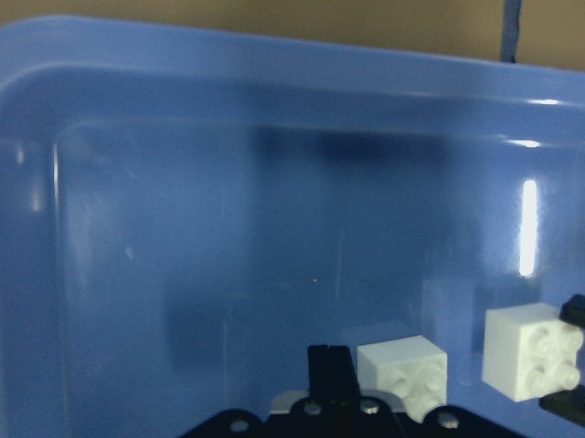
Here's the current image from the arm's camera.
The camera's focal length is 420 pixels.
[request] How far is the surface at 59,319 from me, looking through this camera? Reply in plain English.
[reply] Measured from the camera, the surface at 59,319 is 14.7 centimeters away.
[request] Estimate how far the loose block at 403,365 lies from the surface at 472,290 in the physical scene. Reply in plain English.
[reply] Taking depth into account, the surface at 472,290 and the loose block at 403,365 are 5.6 centimeters apart.
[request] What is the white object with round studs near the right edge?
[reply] A toy building block
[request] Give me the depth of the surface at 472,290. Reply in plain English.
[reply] The surface at 472,290 is at a depth of 19.8 centimeters.
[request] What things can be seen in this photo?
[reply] There is a blue plastic tray, two white studded blocks and some black gripper parts.
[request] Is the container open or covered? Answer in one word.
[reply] Open
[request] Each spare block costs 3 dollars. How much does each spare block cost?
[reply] Each spare block costs 3 dollars.
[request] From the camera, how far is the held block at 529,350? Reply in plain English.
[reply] The distance from the camera to the held block at 529,350 is 17.8 centimeters.
